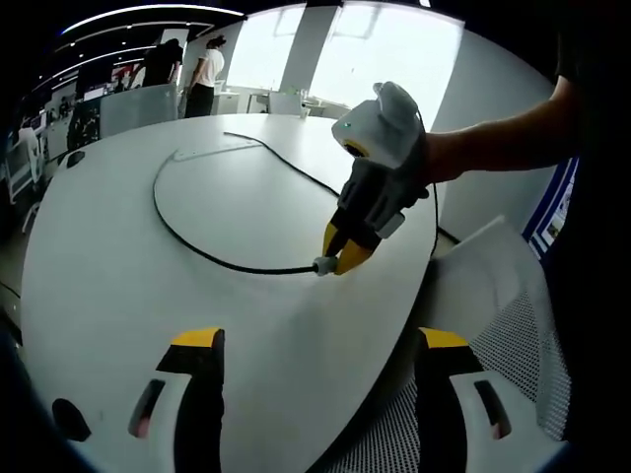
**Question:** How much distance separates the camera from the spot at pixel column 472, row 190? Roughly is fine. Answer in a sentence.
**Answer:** The spot at pixel column 472, row 190 appears at a camera distance of 1858 millimeters.

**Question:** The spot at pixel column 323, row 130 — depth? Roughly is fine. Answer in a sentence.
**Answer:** The camera is separated from the spot at pixel column 323, row 130 by 1106 millimeters.

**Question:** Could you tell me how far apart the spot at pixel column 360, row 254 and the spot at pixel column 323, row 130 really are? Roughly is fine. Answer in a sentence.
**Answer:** A straight line from the spot at pixel column 360, row 254 to the spot at pixel column 323, row 130 would be 1103 millimeters long.

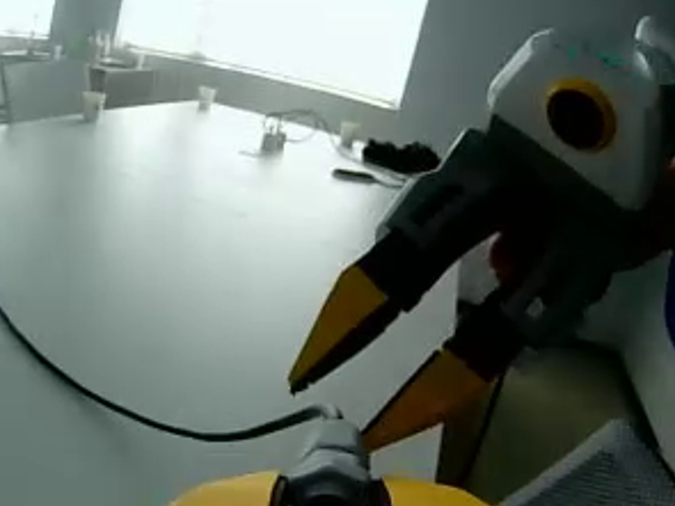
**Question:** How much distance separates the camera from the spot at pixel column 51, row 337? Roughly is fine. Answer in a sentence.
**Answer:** The spot at pixel column 51, row 337 appears at a camera distance of 415 millimeters.

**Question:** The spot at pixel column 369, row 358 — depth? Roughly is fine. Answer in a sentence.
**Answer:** The camera is separated from the spot at pixel column 369, row 358 by 540 millimeters.

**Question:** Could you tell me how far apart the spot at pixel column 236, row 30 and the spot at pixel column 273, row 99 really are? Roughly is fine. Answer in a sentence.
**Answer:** A straight line from the spot at pixel column 236, row 30 to the spot at pixel column 273, row 99 would be 492 millimeters long.

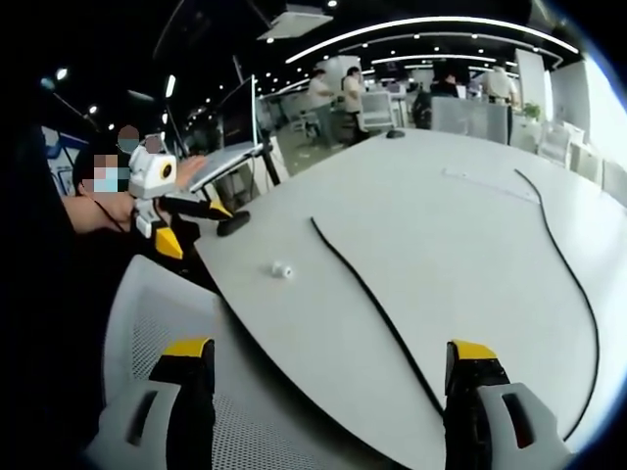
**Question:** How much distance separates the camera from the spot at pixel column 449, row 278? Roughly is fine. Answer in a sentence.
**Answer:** The spot at pixel column 449, row 278 appears at a camera distance of 248 millimeters.

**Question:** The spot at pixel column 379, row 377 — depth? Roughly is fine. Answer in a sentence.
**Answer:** The camera is separated from the spot at pixel column 379, row 377 by 179 millimeters.

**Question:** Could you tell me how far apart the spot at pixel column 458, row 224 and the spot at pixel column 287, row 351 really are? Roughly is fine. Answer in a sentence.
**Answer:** A straight line from the spot at pixel column 458, row 224 to the spot at pixel column 287, row 351 would be 349 millimeters long.

